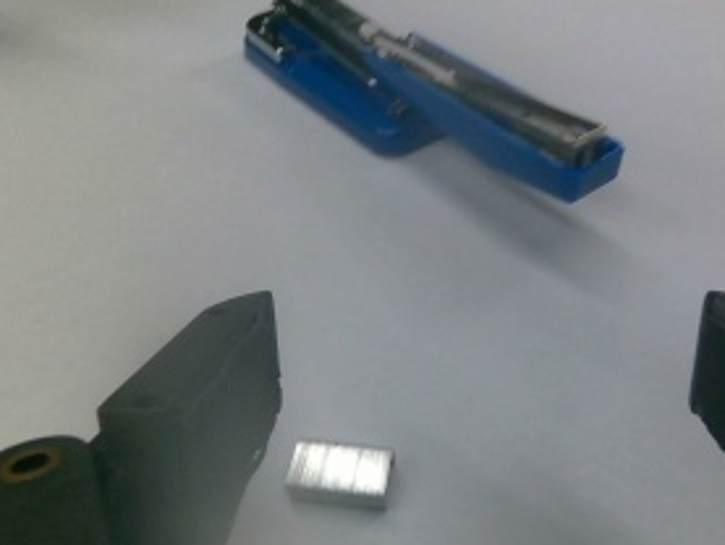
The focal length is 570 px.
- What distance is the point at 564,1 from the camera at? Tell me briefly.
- 320 mm.
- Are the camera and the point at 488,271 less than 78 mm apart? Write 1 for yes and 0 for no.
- 0
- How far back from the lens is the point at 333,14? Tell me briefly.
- Roughly 258 mm.
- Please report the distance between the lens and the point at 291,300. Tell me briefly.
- Roughly 185 mm from the viewpoint.
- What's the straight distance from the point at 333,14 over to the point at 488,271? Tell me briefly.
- About 146 mm apart.
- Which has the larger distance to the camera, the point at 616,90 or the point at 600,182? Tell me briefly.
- The point at 616,90 sits farther back.
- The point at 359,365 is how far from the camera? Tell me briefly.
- I'd estimate 164 mm.
